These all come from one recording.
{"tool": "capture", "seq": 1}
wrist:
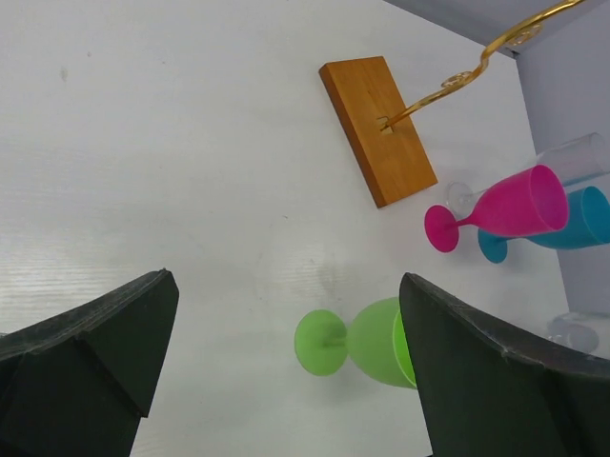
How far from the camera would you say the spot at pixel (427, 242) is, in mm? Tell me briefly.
I'd estimate 617 millimetres.

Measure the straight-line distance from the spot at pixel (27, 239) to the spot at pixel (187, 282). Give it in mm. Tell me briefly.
Around 146 millimetres.

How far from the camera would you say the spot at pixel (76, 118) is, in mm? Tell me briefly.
About 398 millimetres.

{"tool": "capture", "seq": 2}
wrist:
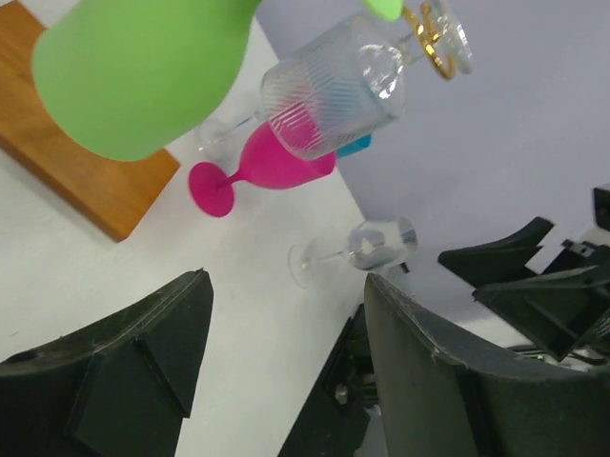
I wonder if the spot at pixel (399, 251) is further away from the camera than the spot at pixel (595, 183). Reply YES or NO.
NO

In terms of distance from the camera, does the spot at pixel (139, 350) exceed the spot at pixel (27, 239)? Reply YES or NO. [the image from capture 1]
NO

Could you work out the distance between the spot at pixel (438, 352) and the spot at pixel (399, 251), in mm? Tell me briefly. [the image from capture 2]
464 millimetres or so.

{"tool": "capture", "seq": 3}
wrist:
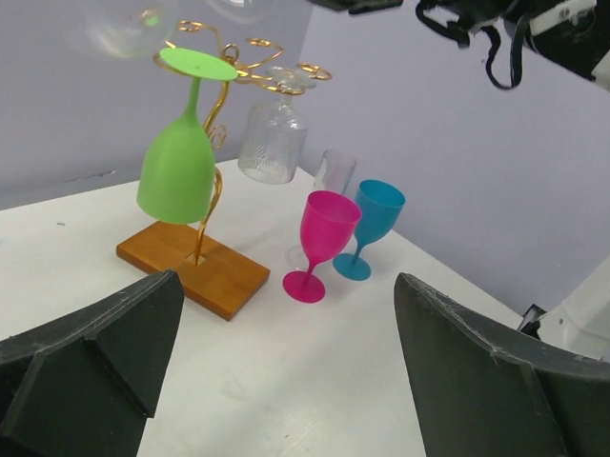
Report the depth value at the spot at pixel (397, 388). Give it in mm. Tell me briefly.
Roughly 582 millimetres.

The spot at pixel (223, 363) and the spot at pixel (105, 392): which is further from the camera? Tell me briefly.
The more distant is the spot at pixel (223, 363).

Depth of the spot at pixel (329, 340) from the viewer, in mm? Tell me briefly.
Roughly 618 millimetres from the viewpoint.

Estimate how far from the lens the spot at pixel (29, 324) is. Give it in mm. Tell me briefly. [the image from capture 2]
Depth: 331 millimetres.

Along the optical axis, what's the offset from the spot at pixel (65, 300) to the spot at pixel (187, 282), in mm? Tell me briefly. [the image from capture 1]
Close to 60 millimetres.

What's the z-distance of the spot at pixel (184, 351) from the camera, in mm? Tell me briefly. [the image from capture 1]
401 millimetres.

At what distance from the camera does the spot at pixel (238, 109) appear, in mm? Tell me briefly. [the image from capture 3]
The spot at pixel (238, 109) sits about 971 millimetres away.

